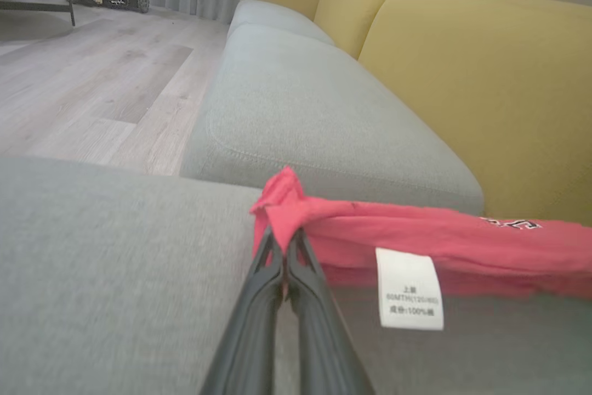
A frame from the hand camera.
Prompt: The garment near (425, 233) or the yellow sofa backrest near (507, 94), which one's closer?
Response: garment

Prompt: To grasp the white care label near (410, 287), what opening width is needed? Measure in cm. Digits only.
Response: 2.6

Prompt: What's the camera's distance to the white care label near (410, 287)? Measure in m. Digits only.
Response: 0.108

